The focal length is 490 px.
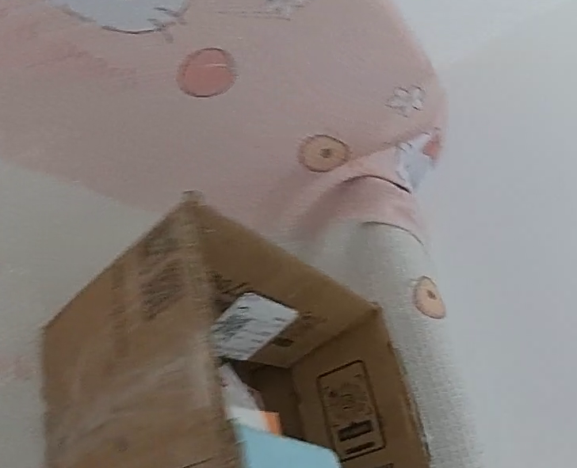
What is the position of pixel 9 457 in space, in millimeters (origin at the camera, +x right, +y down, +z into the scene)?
(-204, 159, 288)

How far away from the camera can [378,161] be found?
67.0cm

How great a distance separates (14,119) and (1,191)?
0.081 m

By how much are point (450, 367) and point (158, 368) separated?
384 mm

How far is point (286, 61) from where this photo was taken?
579 millimetres

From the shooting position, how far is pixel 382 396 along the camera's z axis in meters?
0.478

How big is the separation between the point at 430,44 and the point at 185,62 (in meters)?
0.402

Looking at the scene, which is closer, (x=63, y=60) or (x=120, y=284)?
(x=120, y=284)

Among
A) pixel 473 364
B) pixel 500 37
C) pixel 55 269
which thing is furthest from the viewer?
pixel 500 37

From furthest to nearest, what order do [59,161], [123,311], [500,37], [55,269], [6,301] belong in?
[500,37] → [59,161] → [55,269] → [6,301] → [123,311]

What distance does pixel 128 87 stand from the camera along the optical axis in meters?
0.503

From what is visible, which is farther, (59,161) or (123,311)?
(59,161)

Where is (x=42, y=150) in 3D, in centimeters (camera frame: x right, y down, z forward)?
(-25.5, -10.1, 47.2)

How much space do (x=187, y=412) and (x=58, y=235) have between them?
0.298 meters

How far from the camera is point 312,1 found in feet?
1.743

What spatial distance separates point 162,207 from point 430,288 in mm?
350

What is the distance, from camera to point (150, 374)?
0.856ft

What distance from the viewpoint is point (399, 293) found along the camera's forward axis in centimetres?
58.0

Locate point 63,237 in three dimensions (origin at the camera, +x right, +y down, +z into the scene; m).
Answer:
(-0.225, -0.003, 0.457)

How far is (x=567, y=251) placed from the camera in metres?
0.608

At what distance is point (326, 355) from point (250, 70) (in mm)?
345

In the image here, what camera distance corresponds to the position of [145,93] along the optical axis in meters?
0.519

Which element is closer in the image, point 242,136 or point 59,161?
point 59,161
